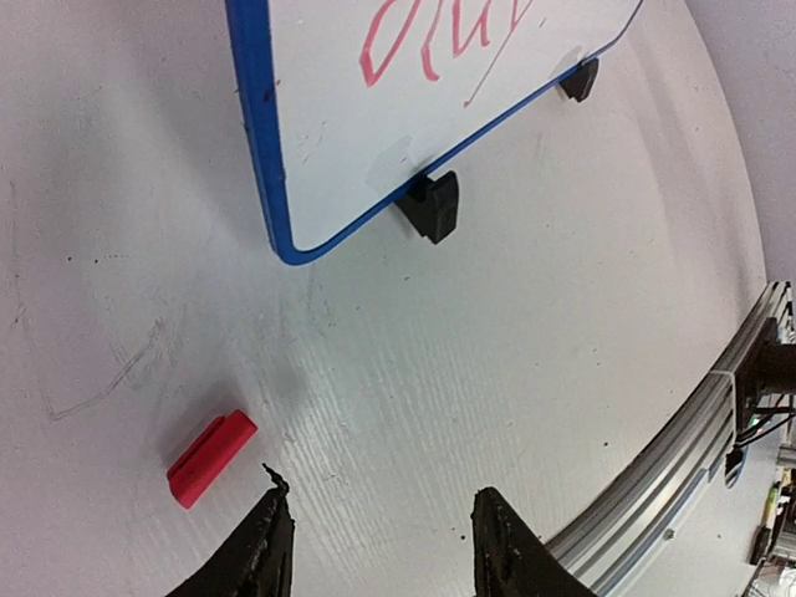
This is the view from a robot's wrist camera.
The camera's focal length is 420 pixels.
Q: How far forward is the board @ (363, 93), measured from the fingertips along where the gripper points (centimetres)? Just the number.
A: 3.7
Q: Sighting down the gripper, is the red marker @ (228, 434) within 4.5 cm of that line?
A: no
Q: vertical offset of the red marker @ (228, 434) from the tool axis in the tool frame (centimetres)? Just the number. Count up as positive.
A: -2.0
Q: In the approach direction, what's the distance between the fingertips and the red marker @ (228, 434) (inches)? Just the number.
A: 1.6
